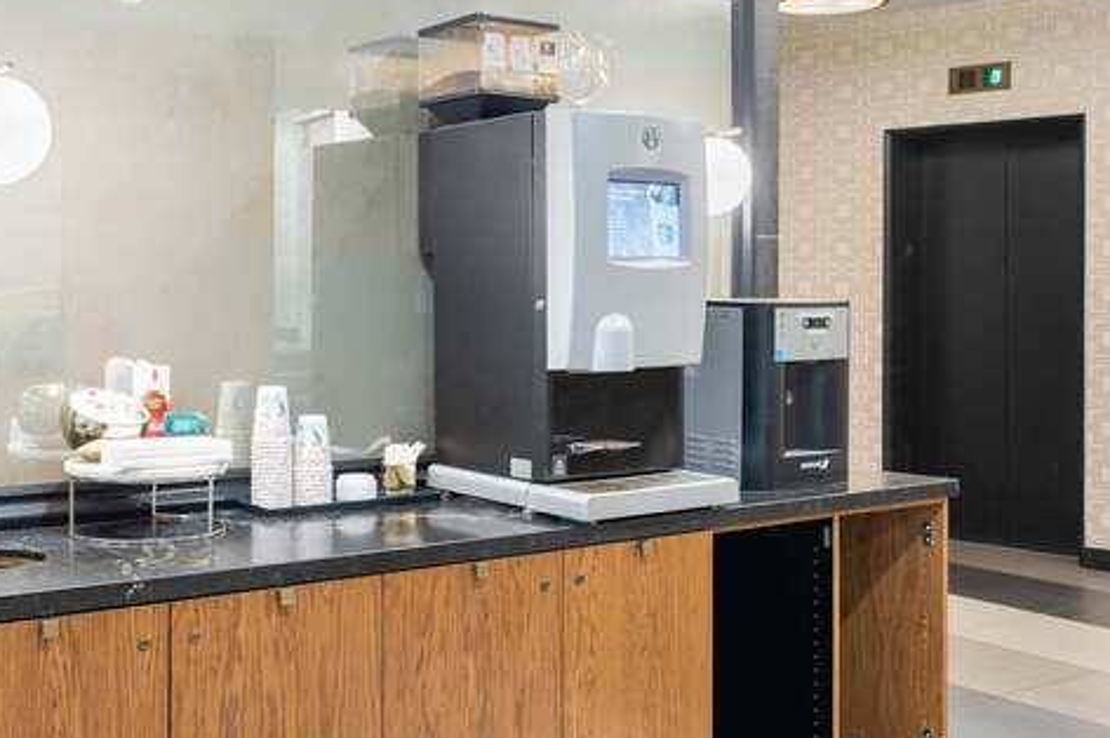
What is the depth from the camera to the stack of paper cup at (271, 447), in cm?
294.5
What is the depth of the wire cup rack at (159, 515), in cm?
267.6
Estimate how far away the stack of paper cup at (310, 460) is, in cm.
298.8
